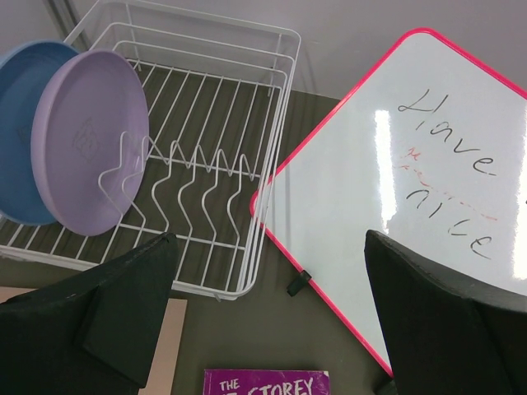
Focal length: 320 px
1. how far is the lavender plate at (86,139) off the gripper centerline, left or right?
Left 19.4cm
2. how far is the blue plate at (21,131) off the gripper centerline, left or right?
Left 25.8cm
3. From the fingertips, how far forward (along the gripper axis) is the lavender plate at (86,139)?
About 18.2cm
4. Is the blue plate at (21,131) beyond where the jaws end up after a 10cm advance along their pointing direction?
Yes
